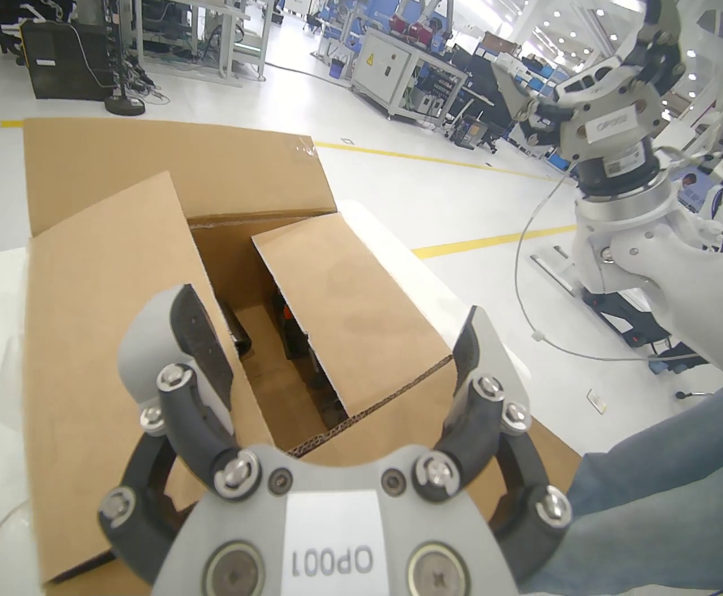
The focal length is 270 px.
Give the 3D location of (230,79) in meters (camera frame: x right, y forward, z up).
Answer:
(-1.245, 2.844, 2.358)

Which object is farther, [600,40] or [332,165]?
[600,40]

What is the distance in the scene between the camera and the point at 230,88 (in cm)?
270.5

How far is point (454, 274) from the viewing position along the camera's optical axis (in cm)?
192.8

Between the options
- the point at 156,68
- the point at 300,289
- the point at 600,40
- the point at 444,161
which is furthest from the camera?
the point at 600,40

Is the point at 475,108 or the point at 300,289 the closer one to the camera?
the point at 300,289

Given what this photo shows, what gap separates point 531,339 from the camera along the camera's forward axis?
1732 millimetres

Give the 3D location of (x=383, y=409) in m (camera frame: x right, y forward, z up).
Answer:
(0.032, 0.213, -0.092)

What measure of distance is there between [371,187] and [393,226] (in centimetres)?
51.1

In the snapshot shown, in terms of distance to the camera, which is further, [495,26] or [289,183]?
[495,26]

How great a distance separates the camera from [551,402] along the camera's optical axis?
1.421m

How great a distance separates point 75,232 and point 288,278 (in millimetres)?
182

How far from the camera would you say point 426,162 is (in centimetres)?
324.4

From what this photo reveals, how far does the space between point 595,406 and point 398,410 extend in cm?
200.8

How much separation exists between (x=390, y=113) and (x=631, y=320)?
3.758 metres

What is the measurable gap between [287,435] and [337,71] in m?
6.113

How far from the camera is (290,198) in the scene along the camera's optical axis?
33.2 centimetres

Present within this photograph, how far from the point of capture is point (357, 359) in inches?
9.87

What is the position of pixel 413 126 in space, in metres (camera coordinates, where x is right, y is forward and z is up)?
(1.089, 4.147, 2.613)

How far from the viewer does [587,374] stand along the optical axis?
5.468 ft

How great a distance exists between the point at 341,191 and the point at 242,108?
1.373 m

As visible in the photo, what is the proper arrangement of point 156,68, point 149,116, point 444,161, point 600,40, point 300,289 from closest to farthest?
point 300,289 < point 149,116 < point 156,68 < point 444,161 < point 600,40

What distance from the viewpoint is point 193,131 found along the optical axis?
0.944ft
